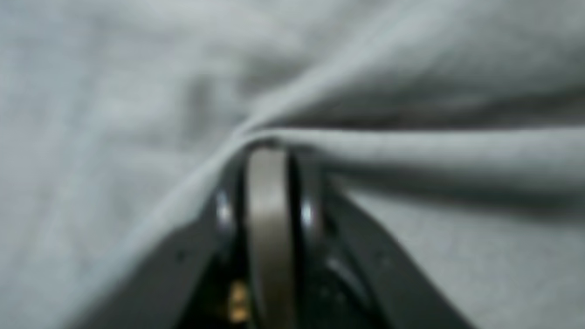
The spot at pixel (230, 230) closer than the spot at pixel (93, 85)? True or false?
true

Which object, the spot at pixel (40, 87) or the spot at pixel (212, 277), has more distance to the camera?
the spot at pixel (40, 87)

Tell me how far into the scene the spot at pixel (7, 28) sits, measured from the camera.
about 15 cm

